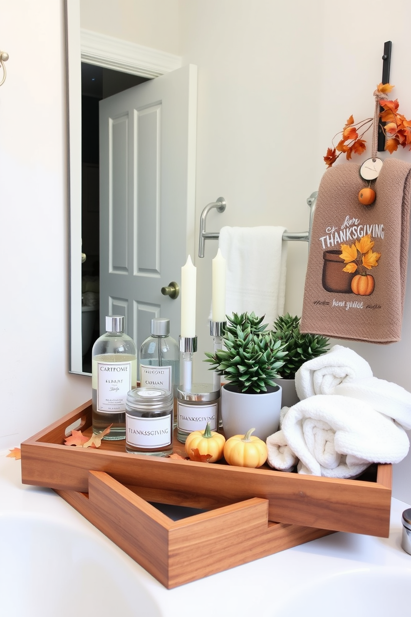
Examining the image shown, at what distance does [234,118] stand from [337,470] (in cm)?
74

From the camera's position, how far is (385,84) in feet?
2.73

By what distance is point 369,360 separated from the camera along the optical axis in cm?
93

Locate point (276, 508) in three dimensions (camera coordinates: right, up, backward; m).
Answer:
(0.10, -0.27, -0.67)

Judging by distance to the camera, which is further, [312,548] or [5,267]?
[5,267]

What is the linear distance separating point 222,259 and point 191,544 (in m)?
0.51

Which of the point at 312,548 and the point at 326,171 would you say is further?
the point at 326,171

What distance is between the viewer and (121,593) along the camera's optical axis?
2.11ft

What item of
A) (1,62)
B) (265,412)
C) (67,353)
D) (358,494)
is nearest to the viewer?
(358,494)

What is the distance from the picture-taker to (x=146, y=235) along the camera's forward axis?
1.13m

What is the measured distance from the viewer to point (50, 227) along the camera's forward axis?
1.15 m

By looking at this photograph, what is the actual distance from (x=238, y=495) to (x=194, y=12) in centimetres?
98

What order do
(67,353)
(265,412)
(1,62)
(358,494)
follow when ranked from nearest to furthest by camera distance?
(358,494), (265,412), (1,62), (67,353)

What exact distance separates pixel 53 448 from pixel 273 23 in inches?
35.9

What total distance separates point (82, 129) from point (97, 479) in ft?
2.58

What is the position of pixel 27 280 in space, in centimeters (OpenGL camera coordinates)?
(-40, 6, -112)

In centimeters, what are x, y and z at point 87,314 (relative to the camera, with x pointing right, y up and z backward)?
(-28, -2, -118)

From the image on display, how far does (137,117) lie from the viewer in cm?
110

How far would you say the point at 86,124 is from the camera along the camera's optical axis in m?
1.13

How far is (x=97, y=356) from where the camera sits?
959mm

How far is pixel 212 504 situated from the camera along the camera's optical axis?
703 millimetres

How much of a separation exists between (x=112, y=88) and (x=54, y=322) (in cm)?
55

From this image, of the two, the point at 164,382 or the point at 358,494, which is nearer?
the point at 358,494
